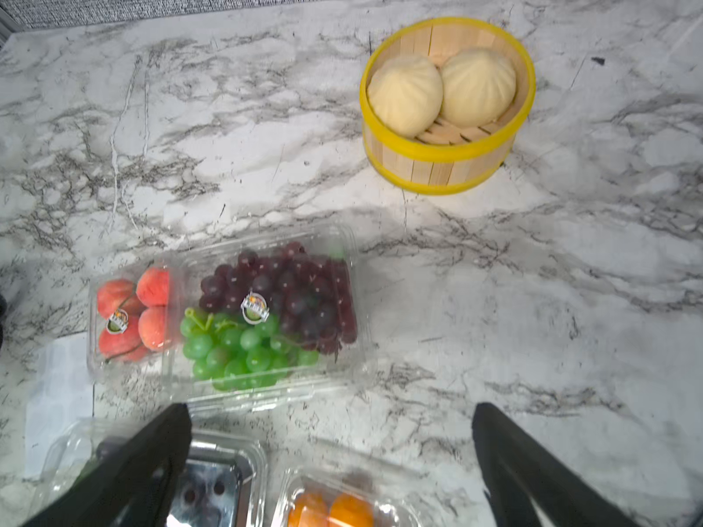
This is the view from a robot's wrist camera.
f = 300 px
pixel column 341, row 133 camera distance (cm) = 37
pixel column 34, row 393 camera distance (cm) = 30
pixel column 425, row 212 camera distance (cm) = 33
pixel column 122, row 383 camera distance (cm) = 30
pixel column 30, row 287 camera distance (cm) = 35
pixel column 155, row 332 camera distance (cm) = 27
